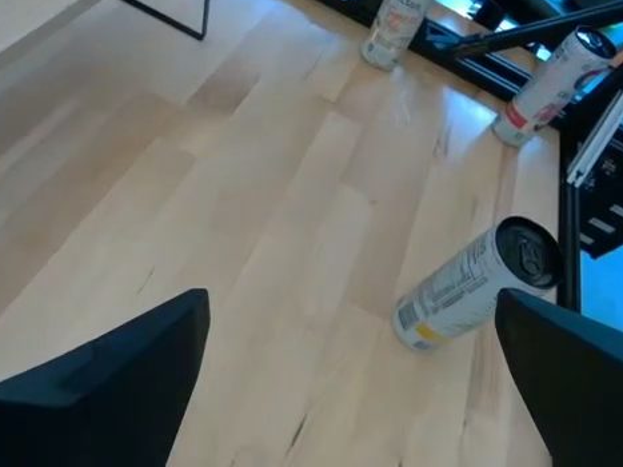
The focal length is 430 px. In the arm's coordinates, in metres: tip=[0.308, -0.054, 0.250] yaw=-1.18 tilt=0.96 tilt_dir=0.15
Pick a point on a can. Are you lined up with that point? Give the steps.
Can: at (510, 259)
Spot straight below the gripper: (209, 438)
Error right in the picture ~ 0.162 m
Error up in the picture ~ 0.096 m
Picture right, in the arm's axes = (cos(yaw), sin(yaw)) = (cos(-1.18), sin(-1.18)) = (0.381, -0.925)
Picture up, in the arm's axes = (-sin(yaw), cos(yaw)) = (0.925, 0.381)
Move = error right * picture right + error up * picture up = 0.162 * (0.381, -0.925) + 0.096 * (0.925, 0.381) = (0.151, -0.113) m
New position = tip + move = (0.308, -0.054) + (0.151, -0.113) = (0.459, -0.167) m
Distance to move = sqrt(0.151**2 + (-0.113)**2) = 0.189 m
Lined up (within 0.02 m)? 0.189 >= 0.02, so no
